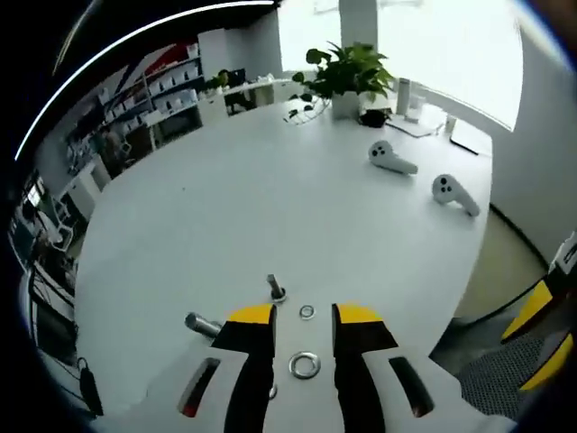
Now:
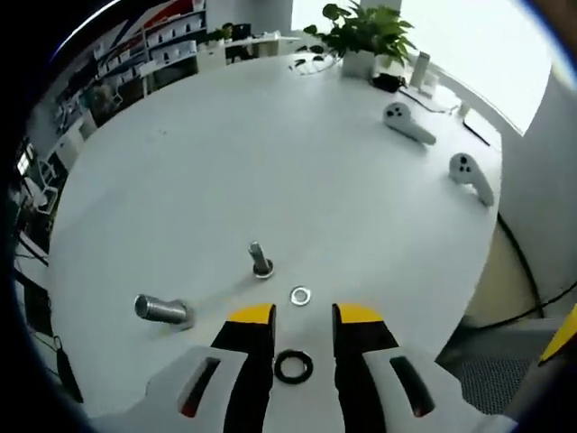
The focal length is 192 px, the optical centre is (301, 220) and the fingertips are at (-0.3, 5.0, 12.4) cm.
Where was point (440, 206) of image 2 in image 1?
[425, 227]
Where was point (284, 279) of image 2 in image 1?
[295, 301]
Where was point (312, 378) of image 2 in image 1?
[318, 375]
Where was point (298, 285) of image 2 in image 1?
[306, 305]
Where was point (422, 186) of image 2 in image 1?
[407, 213]
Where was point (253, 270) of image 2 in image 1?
[271, 295]
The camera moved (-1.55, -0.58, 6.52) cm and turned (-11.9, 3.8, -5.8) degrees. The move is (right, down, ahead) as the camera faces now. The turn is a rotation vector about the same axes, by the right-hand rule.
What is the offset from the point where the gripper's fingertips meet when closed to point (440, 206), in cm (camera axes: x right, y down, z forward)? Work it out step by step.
Match in image 1: (425, 227)
Lens distortion: too large to triangulate
Depth by eye ≈ 24.3 cm
Right of the camera ≈ 21.9 cm
Down from the camera ≈ -2.2 cm
Offset = (right, down, depth) - fingertips = (21.9, -2.2, 24.3) - (-0.3, 5.0, 12.4) = (22.2, -7.2, 11.9) cm
Is that point where the fingertips would close? no
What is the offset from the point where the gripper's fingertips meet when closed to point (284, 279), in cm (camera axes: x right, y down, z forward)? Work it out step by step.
Match in image 1: (295, 301)
Lens distortion: too large to triangulate
Depth by eye ≈ 18.0 cm
Right of the camera ≈ -1.6 cm
Down from the camera ≈ 5.7 cm
Offset = (right, down, depth) - fingertips = (-1.6, 5.7, 18.0) - (-0.3, 5.0, 12.4) = (-1.3, 0.7, 5.6) cm
Is that point where the fingertips would close? no
